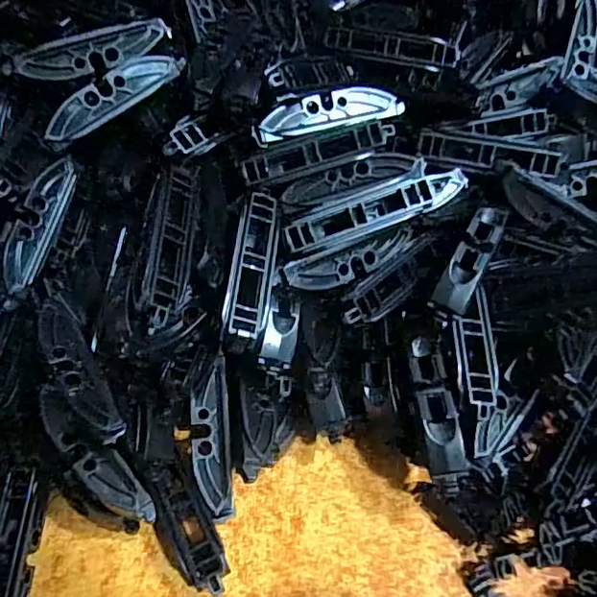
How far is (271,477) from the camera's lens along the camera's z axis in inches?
10.70

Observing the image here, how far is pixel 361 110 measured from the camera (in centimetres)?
28.7

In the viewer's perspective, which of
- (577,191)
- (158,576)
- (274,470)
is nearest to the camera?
(158,576)

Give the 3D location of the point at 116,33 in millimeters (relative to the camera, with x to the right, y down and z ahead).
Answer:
(-92, -135, 279)

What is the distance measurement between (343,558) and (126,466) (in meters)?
0.106

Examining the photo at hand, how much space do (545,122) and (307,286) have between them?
171mm

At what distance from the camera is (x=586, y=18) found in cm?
32.1

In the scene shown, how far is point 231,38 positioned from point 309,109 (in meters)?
0.057

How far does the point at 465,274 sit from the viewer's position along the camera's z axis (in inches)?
9.82

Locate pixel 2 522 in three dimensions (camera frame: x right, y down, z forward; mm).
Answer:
(-133, 100, 245)

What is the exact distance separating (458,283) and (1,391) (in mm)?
222

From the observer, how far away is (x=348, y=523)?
0.255 meters

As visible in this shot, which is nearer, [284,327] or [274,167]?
[284,327]

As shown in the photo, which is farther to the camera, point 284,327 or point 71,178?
point 71,178

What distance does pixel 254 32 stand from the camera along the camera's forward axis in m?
0.298

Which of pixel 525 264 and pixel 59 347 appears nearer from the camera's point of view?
pixel 59 347

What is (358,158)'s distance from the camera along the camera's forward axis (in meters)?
0.284

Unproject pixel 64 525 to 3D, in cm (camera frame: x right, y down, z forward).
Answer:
(-11.2, 10.9, 26.3)

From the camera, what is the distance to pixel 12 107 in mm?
278

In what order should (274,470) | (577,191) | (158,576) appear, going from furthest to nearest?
(577,191)
(274,470)
(158,576)

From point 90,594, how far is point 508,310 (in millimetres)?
234

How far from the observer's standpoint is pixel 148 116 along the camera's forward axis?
0.279 meters

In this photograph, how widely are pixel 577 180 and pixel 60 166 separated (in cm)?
27.9
